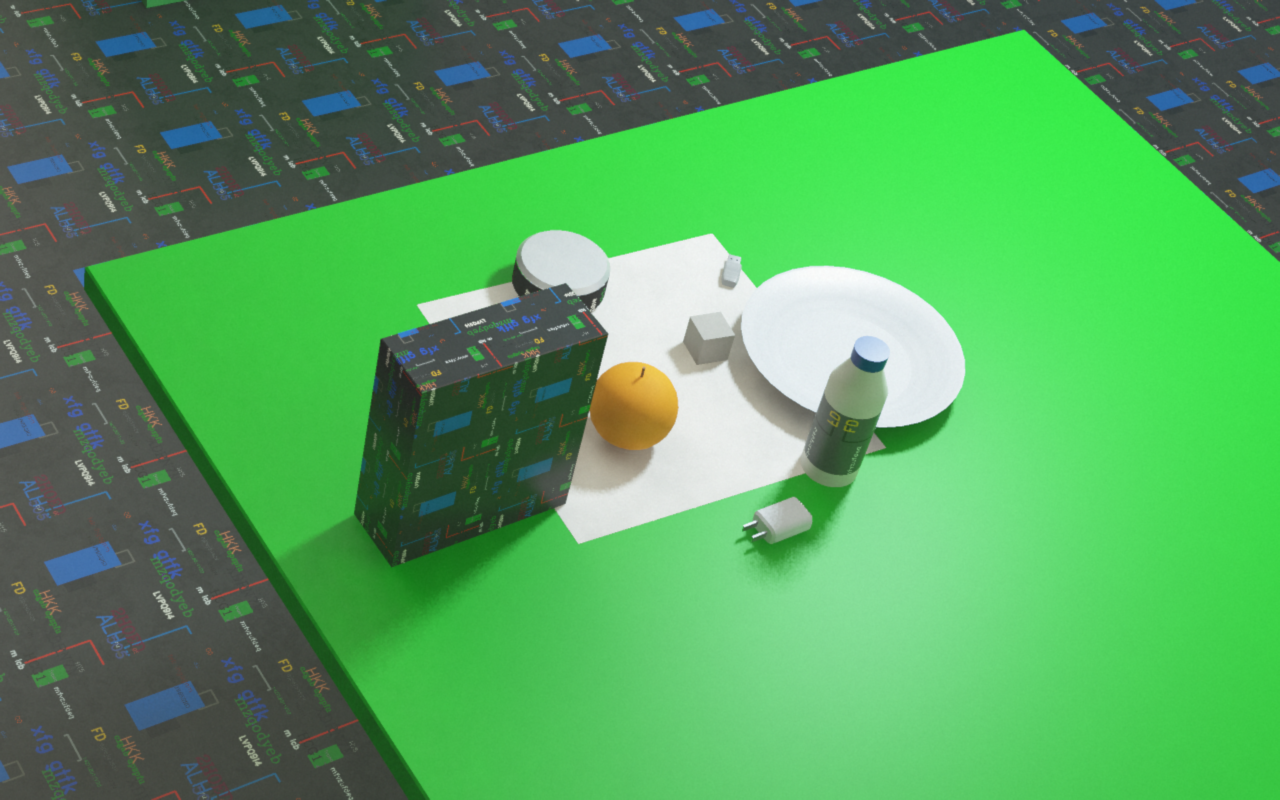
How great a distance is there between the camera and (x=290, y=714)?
8.560ft

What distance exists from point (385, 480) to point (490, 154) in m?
1.846

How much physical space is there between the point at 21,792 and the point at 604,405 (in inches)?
41.32

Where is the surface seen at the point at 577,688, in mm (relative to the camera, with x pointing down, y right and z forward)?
(218, -47, 1638)

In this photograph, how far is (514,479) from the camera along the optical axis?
1.699 metres

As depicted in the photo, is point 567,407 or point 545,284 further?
point 545,284

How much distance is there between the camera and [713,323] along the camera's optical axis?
6.278 feet

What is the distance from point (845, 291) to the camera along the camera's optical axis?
2.007m

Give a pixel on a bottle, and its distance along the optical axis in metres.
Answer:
(847, 415), 1.784 metres

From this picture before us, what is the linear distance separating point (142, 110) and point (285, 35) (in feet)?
1.033

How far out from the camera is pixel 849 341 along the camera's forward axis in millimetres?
1973

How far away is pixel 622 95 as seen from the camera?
3615mm

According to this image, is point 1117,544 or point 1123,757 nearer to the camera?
point 1123,757

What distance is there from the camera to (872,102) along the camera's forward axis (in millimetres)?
2252

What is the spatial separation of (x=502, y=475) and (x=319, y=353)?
24.4 cm

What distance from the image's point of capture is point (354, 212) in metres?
1.973

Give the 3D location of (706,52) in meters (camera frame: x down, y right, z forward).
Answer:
(-0.600, 0.115, 3.749)

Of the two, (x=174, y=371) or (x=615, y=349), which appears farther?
(x=615, y=349)

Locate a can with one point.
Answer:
(561, 265)
